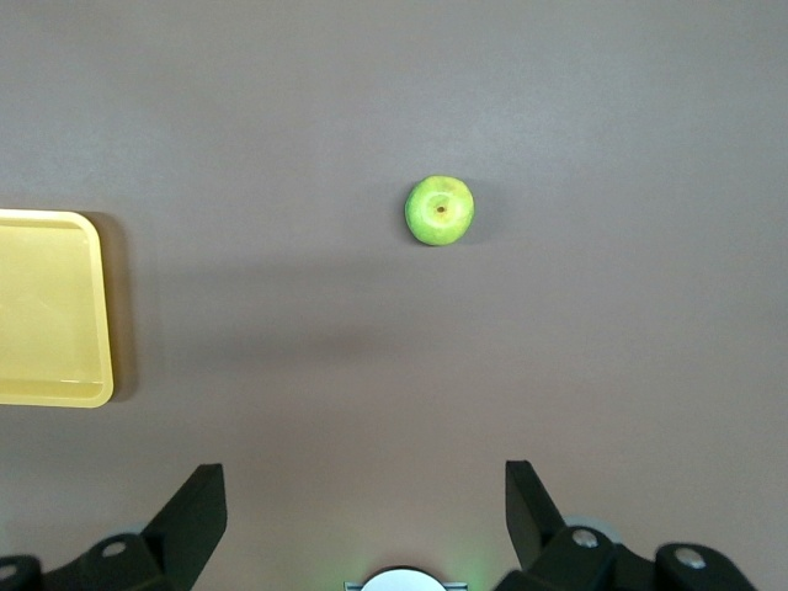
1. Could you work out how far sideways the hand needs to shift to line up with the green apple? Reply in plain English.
It's 61 millimetres to the right.
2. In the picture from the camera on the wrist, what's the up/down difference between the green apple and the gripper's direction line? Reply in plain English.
Should be 118 millimetres up.
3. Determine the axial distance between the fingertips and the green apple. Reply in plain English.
It's 380 millimetres.
